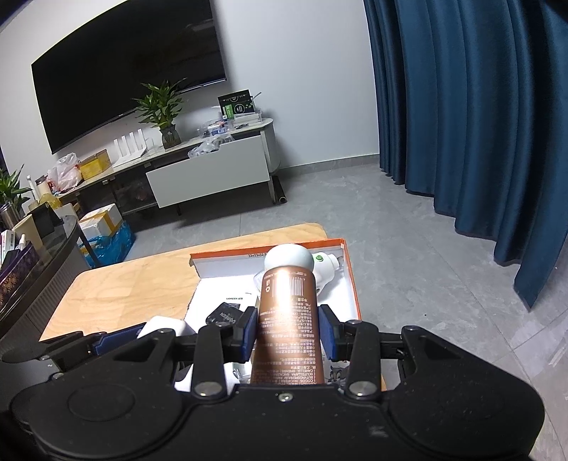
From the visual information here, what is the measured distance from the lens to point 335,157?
1.701 meters

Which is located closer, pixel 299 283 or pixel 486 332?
pixel 299 283

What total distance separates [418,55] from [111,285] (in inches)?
55.90

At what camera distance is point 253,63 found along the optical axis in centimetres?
128.0

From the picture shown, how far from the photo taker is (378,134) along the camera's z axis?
159.9 centimetres

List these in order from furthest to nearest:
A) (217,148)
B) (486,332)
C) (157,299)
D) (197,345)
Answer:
(217,148) → (486,332) → (157,299) → (197,345)

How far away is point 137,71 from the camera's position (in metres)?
1.135

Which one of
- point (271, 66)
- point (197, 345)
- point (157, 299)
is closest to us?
point (197, 345)

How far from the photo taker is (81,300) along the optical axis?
413mm

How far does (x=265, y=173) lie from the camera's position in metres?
1.244

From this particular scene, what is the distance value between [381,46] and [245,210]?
124.2 centimetres

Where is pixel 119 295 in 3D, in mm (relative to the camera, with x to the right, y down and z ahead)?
(-303, 85, 410)

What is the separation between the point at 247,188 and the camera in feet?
5.569

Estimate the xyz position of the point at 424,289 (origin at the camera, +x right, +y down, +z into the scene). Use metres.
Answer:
(0.461, 0.135, 0.792)

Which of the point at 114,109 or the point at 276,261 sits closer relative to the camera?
the point at 276,261

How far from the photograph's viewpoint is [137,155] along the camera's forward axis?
4.474 feet

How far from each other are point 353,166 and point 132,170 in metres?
1.415

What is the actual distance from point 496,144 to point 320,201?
0.931m

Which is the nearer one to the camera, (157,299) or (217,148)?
(157,299)

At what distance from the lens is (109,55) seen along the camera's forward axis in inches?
40.24

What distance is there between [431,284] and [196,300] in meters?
0.761

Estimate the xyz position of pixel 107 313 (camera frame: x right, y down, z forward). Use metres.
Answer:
(-0.309, 0.112, 0.373)

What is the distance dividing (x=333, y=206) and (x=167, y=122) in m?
1.014
